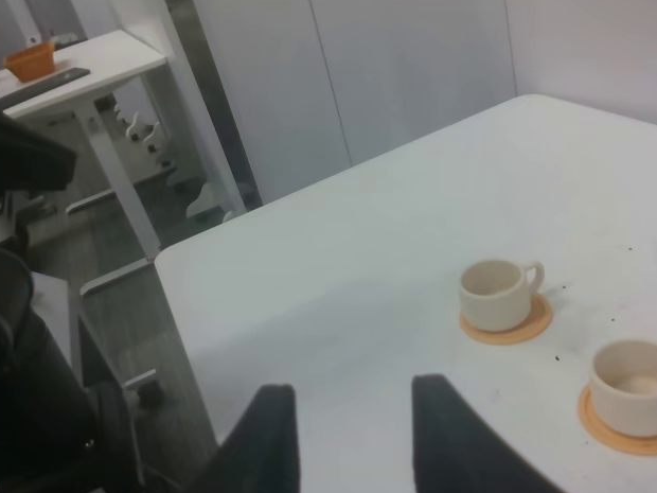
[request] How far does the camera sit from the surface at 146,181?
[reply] 3222 mm.
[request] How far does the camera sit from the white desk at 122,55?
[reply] 2229 mm.
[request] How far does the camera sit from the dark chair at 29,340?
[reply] 478 mm.
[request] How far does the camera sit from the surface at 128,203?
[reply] 2303 mm.
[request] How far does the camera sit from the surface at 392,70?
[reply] 1172 mm.
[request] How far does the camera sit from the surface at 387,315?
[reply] 596 mm.
